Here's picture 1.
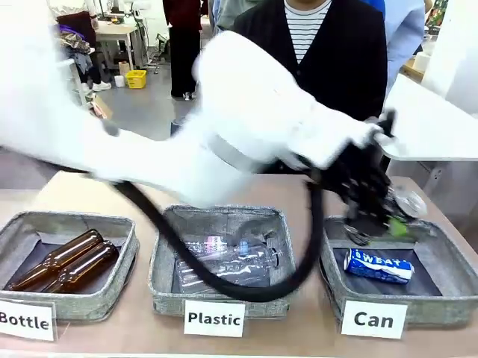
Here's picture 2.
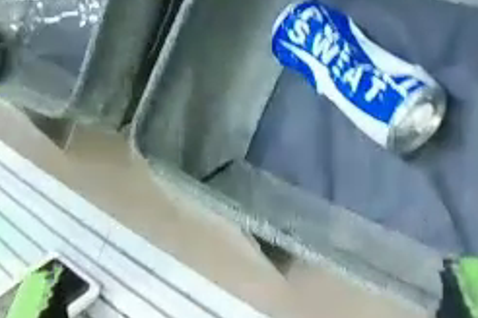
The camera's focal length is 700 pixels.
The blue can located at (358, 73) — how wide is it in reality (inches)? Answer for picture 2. 1.9in.
